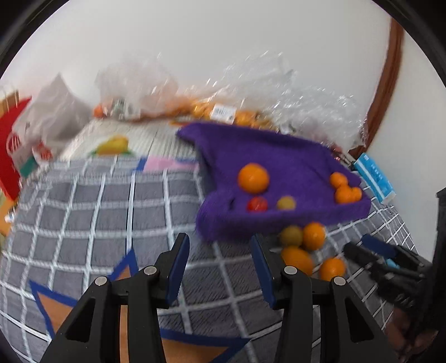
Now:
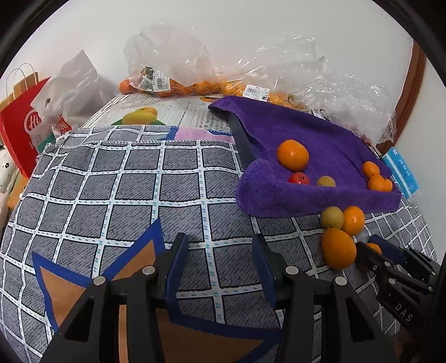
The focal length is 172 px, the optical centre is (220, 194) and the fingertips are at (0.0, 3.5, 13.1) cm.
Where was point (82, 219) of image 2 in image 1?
[69, 248]
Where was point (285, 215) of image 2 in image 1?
[243, 238]
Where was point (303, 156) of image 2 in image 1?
[263, 179]
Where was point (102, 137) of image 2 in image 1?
[79, 172]
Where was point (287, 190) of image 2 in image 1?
[242, 219]
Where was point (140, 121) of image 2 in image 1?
[113, 151]
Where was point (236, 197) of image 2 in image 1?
[196, 226]
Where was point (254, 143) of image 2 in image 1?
[216, 171]
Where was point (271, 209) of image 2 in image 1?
[230, 235]
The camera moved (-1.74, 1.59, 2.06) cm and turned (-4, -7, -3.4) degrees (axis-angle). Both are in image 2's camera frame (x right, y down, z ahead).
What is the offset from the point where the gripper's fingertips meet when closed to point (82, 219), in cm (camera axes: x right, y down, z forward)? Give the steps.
Same point in image 1: (69, 248)
Lens distortion: too large to triangulate
Depth by eye ≈ 11.3 cm
Right of the camera ≈ -12.0 cm
Down from the camera ≈ 2.2 cm
Offset = (right, down, depth) − fingertips = (-12.0, 2.2, 11.3) − (0.0, 3.5, 13.1) = (-12.0, -1.3, -1.8) cm
Is that point where the fingertips would close? no
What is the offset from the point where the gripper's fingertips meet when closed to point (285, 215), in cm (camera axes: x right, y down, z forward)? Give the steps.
Same point in image 1: (243, 238)
Lens distortion: too large to triangulate
Depth by eye ≈ 14.9 cm
Right of the camera ≈ 5.9 cm
Down from the camera ≈ 2.0 cm
Offset = (right, down, depth) − fingertips = (5.9, 2.0, 14.9) − (0.0, 3.5, 13.1) = (5.9, -1.5, 1.8) cm
Is that point where the fingertips would close? no
